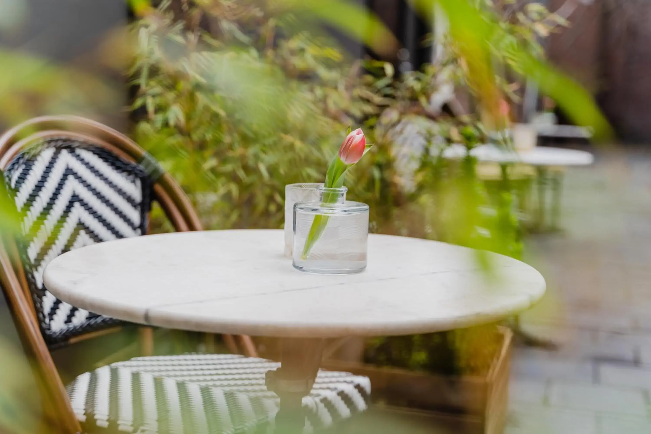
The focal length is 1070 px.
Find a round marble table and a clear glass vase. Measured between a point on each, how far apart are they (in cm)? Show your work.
Round marble table: pixel (535, 160), depth ≈ 364.2 cm
Clear glass vase: pixel (331, 235), depth ≈ 151.1 cm
Difference in the image plane ≈ 74.1 cm
Depth difference = 364.2 − 151.1 = 213.1 cm
Total distance = √(difference in the image plane² + depth difference²) = √(74.1² + 213.1²) = 225.6 cm
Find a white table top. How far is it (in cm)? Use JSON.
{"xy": [286, 292], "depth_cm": 144.2}
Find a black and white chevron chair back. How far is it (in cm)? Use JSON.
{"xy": [73, 216], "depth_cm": 183.8}
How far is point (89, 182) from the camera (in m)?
1.876
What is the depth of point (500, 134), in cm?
95.2
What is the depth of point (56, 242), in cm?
179.6
